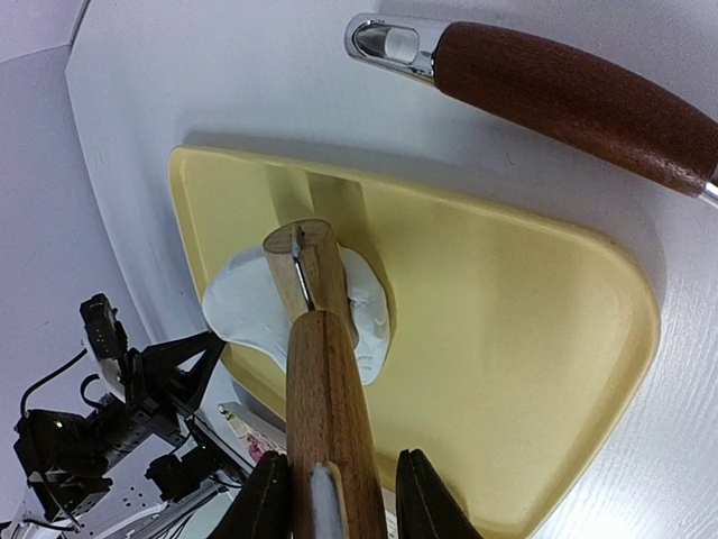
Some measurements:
Question: Let me know the depth of the wooden rolling pin at (x=325, y=383).
A) 21.9 centimetres
B) 10.0 centimetres
Answer: B

Question: I'd like the distance from the camera to the white dough at (x=242, y=309).
A) 9.5 centimetres
B) 16.6 centimetres
Answer: B

Question: The wooden-handled utensil at (x=562, y=96) vs pixel (x=144, y=57): is the first one nearer the camera?
A) No
B) Yes
Answer: B

Question: Would you say pixel (x=212, y=265) is behind pixel (x=203, y=122), depth-wise, from the camera's view?
A) No
B) Yes
Answer: B

Question: Which one is more in the foreground, pixel (x=421, y=362) or pixel (x=298, y=469)?
A) pixel (x=421, y=362)
B) pixel (x=298, y=469)
Answer: B

Question: Could you work out the distance between pixel (x=144, y=57) and the wooden rolling pin at (x=325, y=383)?
A) 65.0 centimetres
B) 14.4 centimetres
C) 30.6 centimetres
Answer: C

Question: Say which is more distant from the camera: pixel (x=120, y=343) or pixel (x=592, y=273).
A) pixel (x=120, y=343)
B) pixel (x=592, y=273)
Answer: A

Question: Estimate how far the wooden-handled utensil at (x=562, y=96) lies from pixel (x=203, y=122) in the physical scene.
A) 10.5 centimetres
B) 21.8 centimetres
C) 5.0 centimetres
Answer: B

